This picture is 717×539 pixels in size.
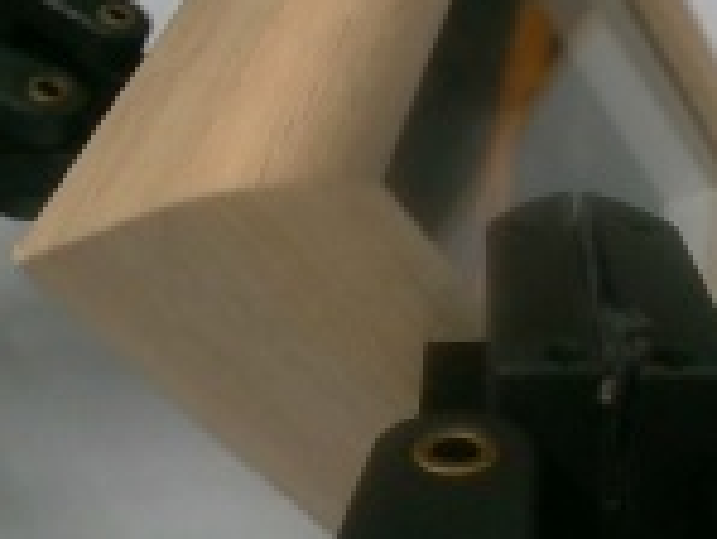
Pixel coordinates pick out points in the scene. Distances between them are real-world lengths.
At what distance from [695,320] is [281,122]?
35 millimetres

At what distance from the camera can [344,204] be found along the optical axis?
0.260 feet

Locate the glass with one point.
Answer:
(560, 98)

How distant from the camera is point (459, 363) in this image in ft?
0.285

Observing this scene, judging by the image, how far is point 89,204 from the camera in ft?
0.293

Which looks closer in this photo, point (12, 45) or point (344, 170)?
point (344, 170)

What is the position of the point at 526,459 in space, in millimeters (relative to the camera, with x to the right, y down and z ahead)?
(11, 12, 68)

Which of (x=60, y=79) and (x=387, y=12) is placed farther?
(x=60, y=79)

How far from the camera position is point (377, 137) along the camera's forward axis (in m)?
0.084

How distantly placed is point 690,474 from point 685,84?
0.410 ft

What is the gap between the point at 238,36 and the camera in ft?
0.305

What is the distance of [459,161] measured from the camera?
0.392 ft

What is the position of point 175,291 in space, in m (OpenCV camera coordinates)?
(-0.015, 0.002, 0.087)

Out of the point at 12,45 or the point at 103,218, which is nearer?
the point at 103,218

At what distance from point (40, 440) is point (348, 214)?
6.62 inches

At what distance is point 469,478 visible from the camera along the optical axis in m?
0.067

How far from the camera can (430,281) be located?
3.43 inches

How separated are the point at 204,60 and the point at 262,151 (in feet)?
0.064
